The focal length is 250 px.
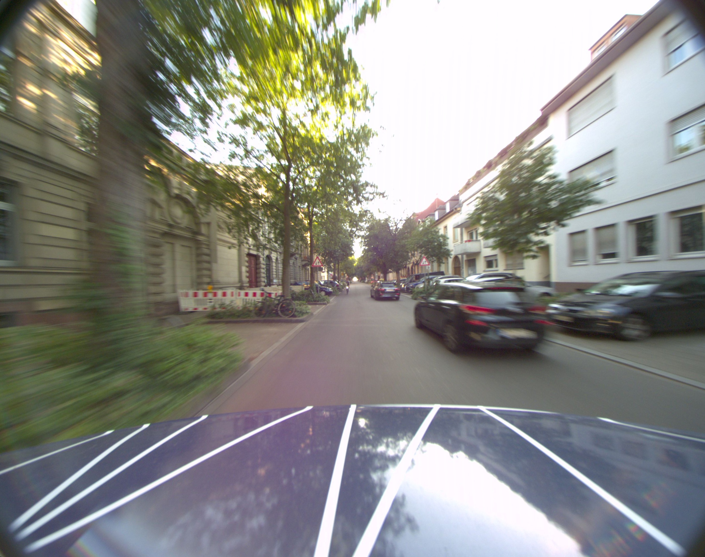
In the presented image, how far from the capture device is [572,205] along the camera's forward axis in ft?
24.5

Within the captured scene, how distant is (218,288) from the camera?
47.8 feet

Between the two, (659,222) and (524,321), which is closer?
(524,321)

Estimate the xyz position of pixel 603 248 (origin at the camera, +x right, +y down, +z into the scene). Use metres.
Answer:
(11.49, -1.52, 11.38)

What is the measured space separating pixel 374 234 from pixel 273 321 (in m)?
22.6

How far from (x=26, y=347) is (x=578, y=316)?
10.4 metres

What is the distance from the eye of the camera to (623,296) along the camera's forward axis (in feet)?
22.8

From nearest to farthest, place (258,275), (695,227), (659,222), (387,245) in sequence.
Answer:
(659,222), (695,227), (258,275), (387,245)

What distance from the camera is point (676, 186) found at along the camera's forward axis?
8.60m

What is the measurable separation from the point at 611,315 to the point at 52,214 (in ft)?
47.5

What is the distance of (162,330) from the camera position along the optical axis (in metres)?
3.99

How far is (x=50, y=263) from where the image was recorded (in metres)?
6.86

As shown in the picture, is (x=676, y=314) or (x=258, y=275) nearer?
(x=676, y=314)

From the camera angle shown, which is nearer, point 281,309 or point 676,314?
point 676,314

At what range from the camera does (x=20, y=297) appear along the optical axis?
20.3 ft

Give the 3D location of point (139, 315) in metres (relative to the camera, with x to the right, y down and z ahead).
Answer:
(-2.45, 0.39, 2.83)

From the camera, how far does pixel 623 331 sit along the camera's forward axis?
5360 mm

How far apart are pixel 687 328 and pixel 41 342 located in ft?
39.7

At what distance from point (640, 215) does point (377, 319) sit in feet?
36.7

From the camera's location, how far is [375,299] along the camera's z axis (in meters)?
18.5

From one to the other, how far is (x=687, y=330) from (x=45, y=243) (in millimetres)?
15845

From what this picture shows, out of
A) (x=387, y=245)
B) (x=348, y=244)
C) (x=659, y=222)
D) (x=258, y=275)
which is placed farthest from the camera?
(x=387, y=245)

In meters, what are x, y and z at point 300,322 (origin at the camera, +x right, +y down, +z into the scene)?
(-2.03, 1.55, 9.44)
